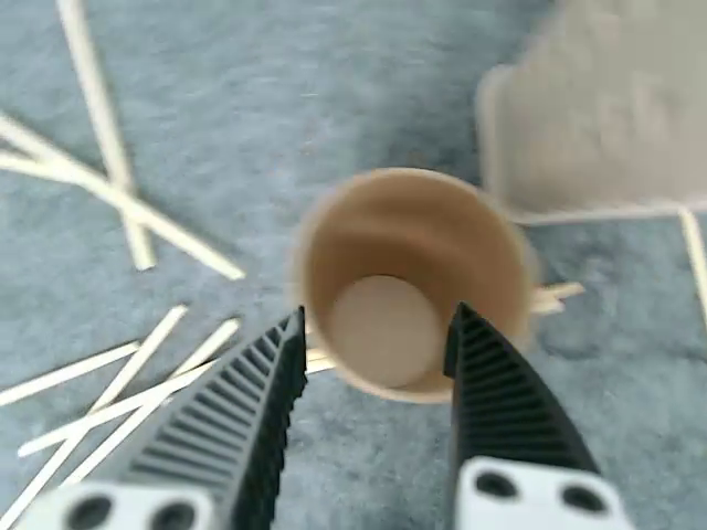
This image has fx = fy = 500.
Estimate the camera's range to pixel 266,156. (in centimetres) Depth: 23.7 centimetres.
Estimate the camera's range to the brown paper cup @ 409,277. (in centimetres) Depth: 22.9 centimetres.
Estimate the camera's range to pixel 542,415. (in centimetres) Depth: 9.2 centimetres.
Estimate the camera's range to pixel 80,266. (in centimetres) Depth: 23.7 centimetres.
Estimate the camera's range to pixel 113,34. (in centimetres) Depth: 23.3 centimetres.
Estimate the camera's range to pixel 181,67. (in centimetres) Depth: 23.4 centimetres.
